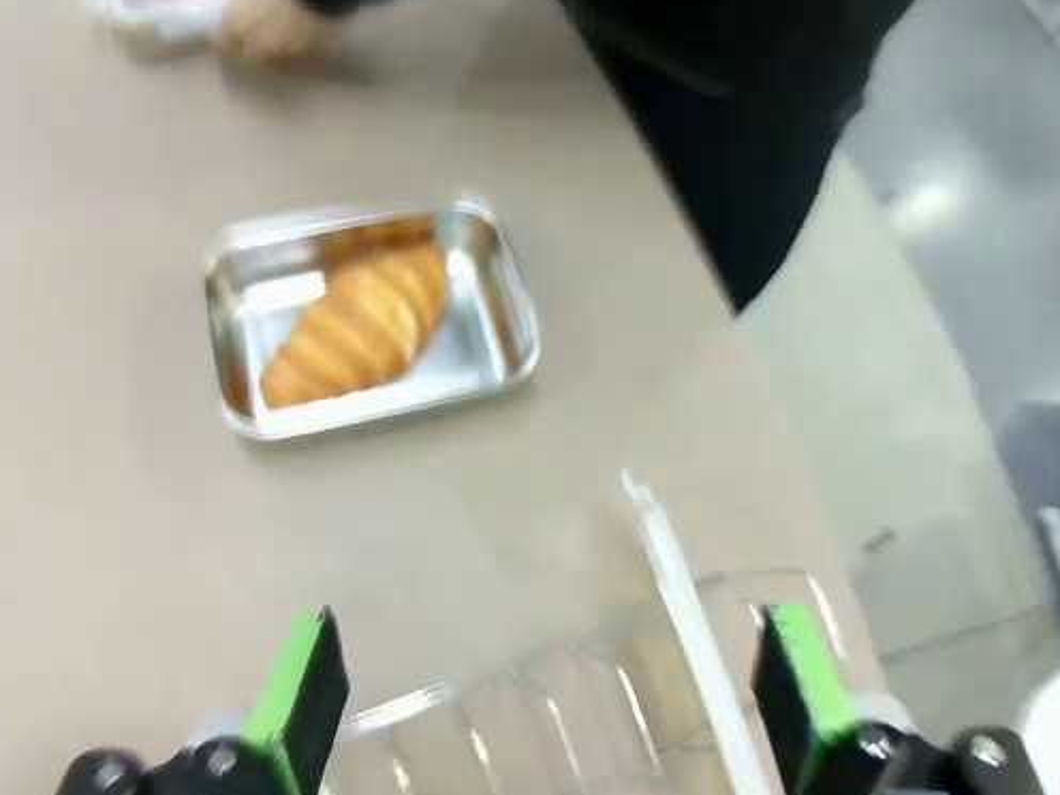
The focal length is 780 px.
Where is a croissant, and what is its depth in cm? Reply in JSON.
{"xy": [364, 332], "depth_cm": 44.0}
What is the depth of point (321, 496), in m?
0.443
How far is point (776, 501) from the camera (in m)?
0.478
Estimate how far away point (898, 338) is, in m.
1.571
